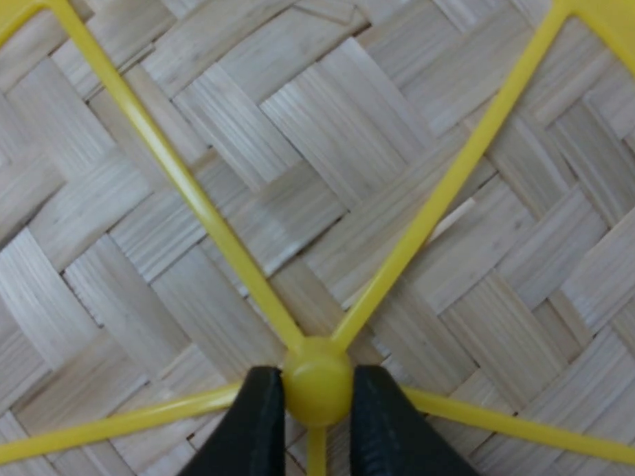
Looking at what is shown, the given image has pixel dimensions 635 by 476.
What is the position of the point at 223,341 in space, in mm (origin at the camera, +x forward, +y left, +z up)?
(130, 20, -22)

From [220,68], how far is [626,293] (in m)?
0.101

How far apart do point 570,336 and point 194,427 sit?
83mm

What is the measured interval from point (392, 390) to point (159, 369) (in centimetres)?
5.3

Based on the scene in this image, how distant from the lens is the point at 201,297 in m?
0.130

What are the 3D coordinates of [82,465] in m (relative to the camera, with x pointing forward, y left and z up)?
(0.129, 0.049, -0.048)

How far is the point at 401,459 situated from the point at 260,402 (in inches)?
1.00

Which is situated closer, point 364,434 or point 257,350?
point 364,434

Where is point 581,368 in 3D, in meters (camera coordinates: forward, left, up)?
(0.138, -0.057, -0.029)

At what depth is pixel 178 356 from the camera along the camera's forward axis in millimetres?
130

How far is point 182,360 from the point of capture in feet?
0.427

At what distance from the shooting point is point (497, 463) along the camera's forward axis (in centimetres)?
13.3

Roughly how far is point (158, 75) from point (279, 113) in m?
0.028

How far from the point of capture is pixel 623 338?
0.457 ft

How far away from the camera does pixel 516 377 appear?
0.136 metres

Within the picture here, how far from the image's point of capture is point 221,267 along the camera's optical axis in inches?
5.17

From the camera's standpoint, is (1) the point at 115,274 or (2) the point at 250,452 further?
(1) the point at 115,274

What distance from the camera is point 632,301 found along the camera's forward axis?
13.9 centimetres

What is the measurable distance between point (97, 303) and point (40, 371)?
0.019m

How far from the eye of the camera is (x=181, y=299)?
0.130 metres
